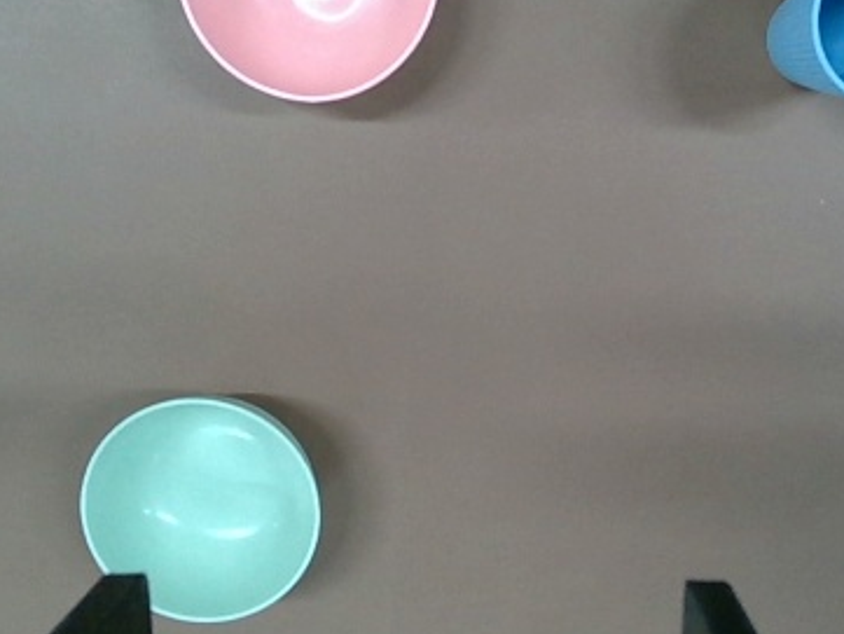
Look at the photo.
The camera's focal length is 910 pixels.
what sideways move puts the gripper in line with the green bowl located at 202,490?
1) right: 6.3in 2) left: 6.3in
2
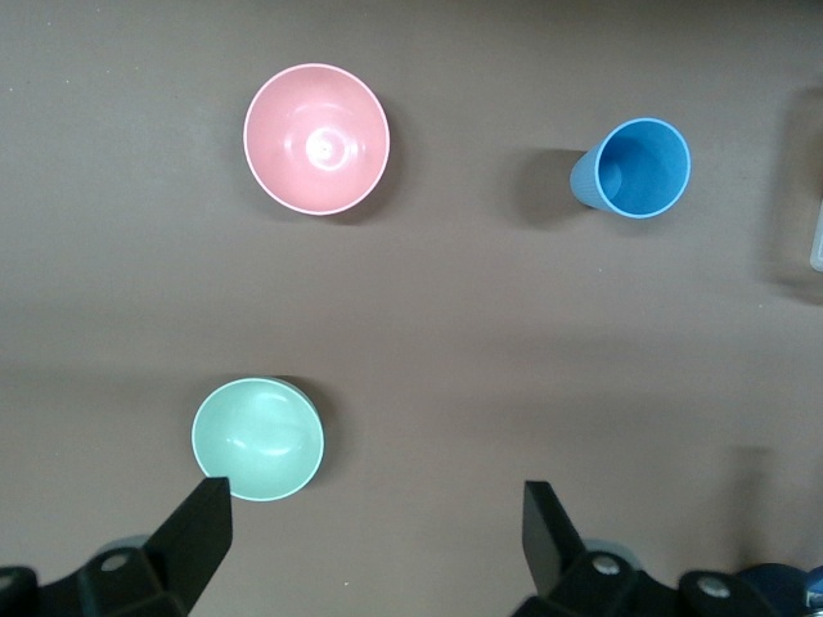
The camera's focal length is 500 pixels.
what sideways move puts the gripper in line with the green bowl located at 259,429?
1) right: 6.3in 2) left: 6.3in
2
